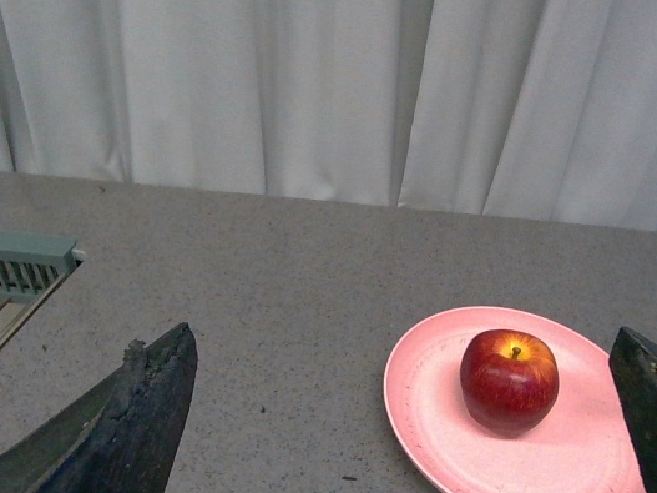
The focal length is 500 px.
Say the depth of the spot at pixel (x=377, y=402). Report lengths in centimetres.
It's roughly 43.8cm from the lens.
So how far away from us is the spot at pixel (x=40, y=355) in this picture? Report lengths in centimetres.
Somewhere near 48.4cm.
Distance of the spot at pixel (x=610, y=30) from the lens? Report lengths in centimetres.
Estimated at 58.5cm.
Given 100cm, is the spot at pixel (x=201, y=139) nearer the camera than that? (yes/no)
yes
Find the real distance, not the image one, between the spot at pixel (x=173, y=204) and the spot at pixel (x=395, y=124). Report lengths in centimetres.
approx 33.8cm
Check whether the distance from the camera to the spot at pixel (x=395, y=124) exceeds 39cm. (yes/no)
yes
